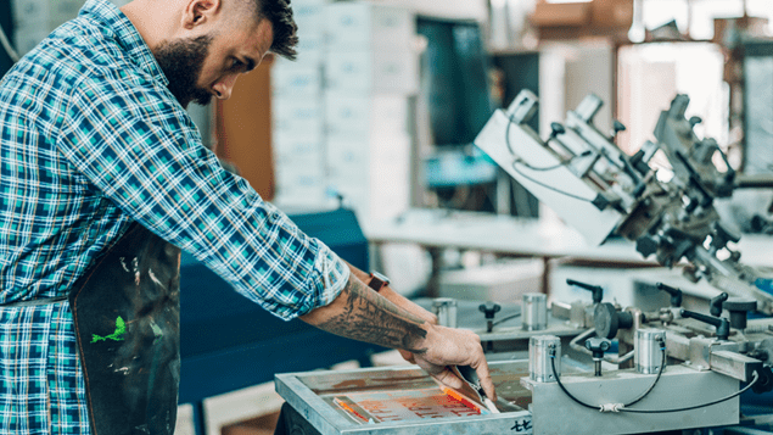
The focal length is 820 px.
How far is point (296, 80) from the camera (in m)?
4.875
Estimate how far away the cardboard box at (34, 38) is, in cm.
481.2
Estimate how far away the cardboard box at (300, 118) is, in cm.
489.8
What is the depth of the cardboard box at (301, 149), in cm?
492.6
